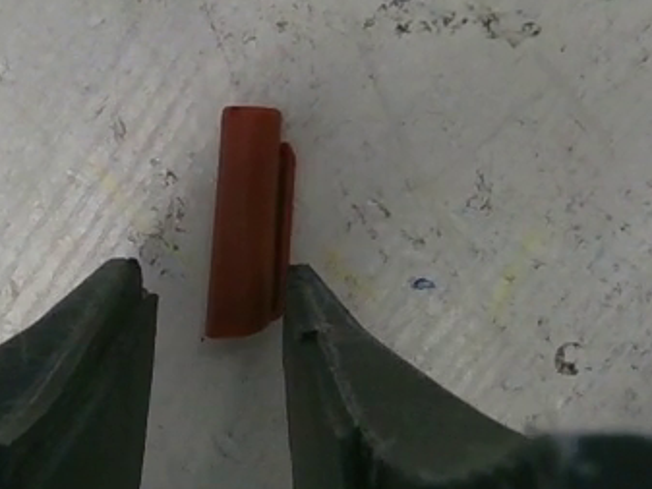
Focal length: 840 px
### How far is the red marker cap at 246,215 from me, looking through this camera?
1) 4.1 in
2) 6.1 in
2) 6.1 in

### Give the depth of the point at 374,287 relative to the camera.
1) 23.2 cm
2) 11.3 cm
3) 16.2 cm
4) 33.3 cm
3) 16.2 cm

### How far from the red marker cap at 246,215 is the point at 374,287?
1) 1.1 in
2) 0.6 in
1) 1.1 in

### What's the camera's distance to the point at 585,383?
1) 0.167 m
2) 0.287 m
1) 0.167 m

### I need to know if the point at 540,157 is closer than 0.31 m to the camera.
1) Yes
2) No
1) Yes

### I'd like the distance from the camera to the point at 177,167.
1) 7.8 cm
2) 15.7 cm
2) 15.7 cm

